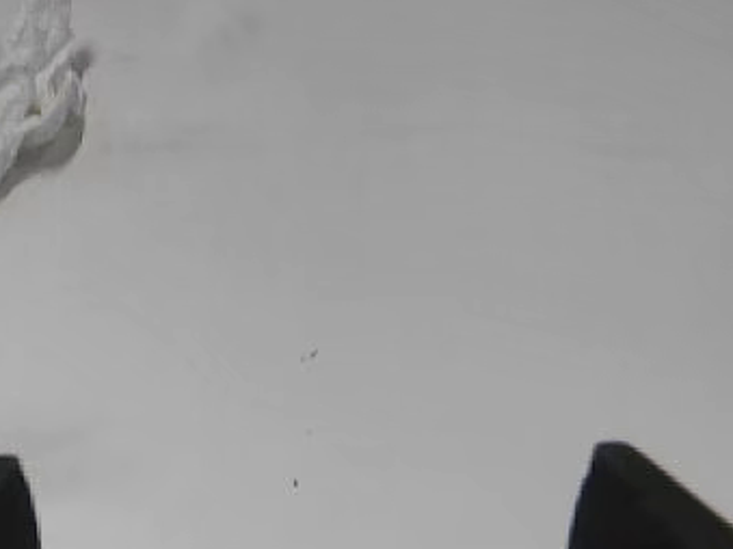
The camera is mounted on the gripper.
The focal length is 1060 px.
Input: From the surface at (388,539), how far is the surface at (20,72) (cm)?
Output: I get 25.7 centimetres.
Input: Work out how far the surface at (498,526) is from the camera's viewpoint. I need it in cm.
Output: Somewhere near 34.7 centimetres.
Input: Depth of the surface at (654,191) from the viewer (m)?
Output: 0.454 metres or so.
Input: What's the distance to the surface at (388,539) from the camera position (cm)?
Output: Roughly 33.9 centimetres from the viewpoint.
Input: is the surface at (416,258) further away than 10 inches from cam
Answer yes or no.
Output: Yes.
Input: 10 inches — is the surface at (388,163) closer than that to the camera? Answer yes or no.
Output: No.
